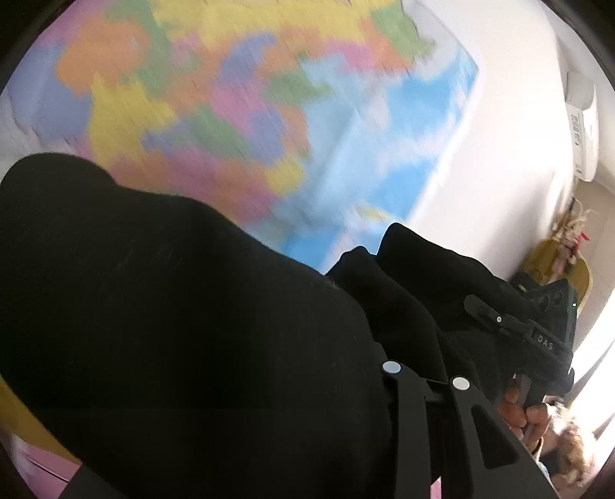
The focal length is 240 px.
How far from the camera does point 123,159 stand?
21.0 centimetres

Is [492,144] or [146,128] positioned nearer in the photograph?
[146,128]

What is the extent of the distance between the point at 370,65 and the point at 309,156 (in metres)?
0.158

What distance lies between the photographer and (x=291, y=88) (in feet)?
0.737

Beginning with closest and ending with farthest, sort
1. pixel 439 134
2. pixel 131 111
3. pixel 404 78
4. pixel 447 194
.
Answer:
pixel 131 111 → pixel 404 78 → pixel 439 134 → pixel 447 194

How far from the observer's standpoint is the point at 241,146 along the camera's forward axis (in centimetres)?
25.4

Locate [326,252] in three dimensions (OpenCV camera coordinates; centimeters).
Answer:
(3.0, -1.6, 38.6)

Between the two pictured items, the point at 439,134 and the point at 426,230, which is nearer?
the point at 439,134

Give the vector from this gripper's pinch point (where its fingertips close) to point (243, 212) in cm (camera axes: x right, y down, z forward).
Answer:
(-8.6, -10.2, 17.7)

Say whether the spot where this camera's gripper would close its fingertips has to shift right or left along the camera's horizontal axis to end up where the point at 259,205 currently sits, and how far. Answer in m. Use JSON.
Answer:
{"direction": "left", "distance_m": 0.064}

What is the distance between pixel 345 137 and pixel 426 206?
26.2cm

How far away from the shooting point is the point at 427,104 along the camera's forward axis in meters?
0.285

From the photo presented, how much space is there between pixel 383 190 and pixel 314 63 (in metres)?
0.218

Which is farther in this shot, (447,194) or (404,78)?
(447,194)

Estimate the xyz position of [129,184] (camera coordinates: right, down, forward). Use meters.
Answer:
(-0.230, -0.101, 0.231)

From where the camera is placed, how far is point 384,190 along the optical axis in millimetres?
349

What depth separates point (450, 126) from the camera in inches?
13.10

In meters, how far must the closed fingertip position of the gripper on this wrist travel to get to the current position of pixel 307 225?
0.230

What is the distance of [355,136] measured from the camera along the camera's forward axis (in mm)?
281

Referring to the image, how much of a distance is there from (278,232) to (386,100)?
25.0 centimetres

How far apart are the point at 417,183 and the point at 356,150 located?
0.489 ft

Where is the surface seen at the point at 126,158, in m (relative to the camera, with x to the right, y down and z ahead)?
(-0.227, -0.130, 0.211)

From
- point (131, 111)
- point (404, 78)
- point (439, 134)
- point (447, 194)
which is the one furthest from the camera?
point (447, 194)

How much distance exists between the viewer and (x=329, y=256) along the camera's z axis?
0.395 meters

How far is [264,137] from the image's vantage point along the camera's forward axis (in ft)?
0.837

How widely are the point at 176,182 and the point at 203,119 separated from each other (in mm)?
86
